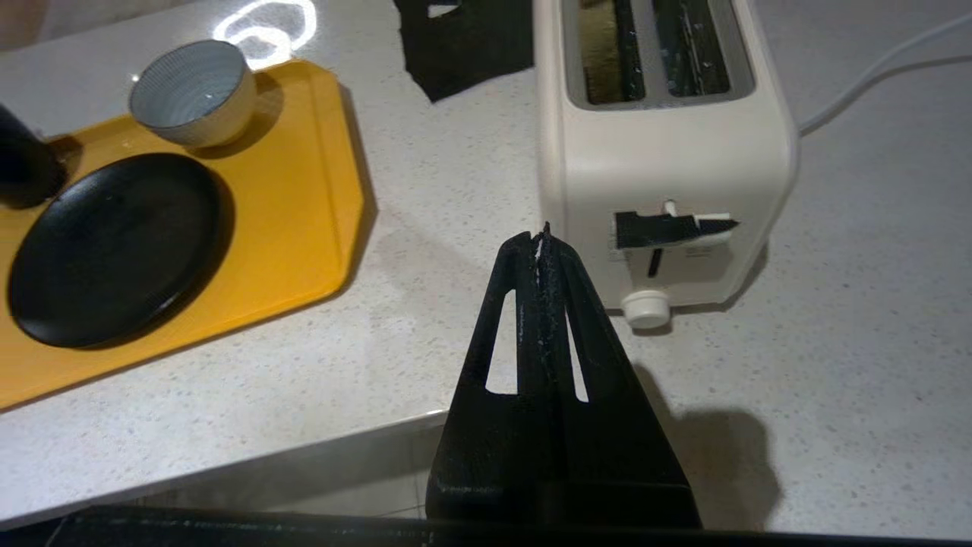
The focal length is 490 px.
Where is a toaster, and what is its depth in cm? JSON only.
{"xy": [666, 158], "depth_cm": 23.6}
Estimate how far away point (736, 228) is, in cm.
25.6
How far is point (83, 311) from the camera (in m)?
0.42
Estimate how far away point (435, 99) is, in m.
0.50
